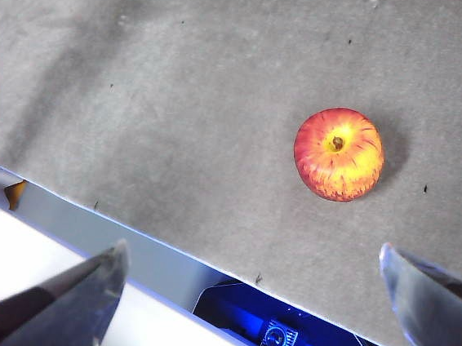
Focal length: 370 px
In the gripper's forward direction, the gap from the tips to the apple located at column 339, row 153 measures 0.15 m.
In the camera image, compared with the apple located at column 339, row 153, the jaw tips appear lower.
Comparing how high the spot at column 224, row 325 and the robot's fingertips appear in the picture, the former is lower.
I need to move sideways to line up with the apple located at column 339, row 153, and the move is 0.06 m to the right.
